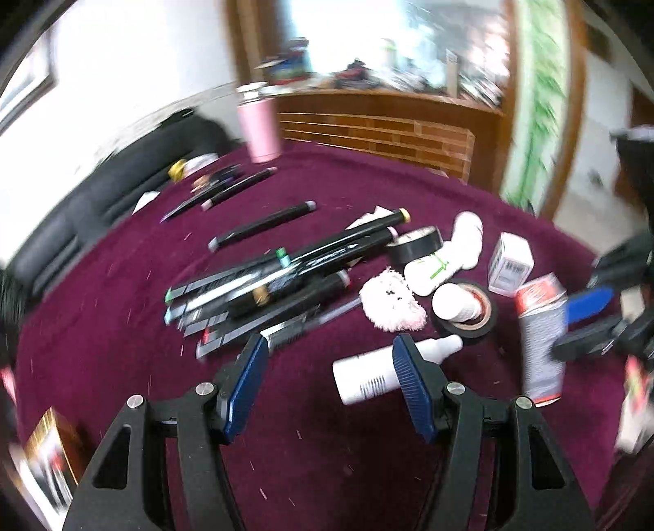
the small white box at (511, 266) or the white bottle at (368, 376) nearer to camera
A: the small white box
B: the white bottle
B: the white bottle
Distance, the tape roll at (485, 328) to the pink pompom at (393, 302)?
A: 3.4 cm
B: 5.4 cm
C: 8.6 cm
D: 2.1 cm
C: 8.6 cm
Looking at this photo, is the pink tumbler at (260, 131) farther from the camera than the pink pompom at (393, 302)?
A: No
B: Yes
B: Yes
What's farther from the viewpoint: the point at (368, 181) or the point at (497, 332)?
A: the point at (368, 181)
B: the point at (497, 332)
A: the point at (368, 181)
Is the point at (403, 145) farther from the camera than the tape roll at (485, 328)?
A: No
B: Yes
B: Yes
